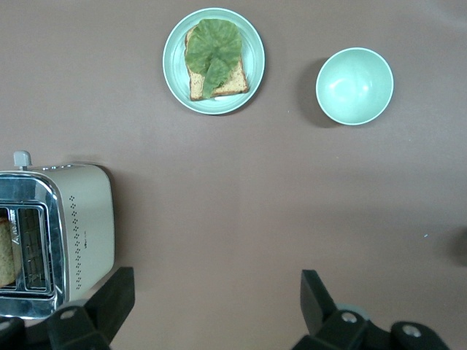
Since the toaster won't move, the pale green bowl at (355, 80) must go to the left in the image to meet it.
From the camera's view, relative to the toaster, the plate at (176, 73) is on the right.
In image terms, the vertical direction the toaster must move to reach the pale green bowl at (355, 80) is up.
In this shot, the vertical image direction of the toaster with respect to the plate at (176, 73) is down.
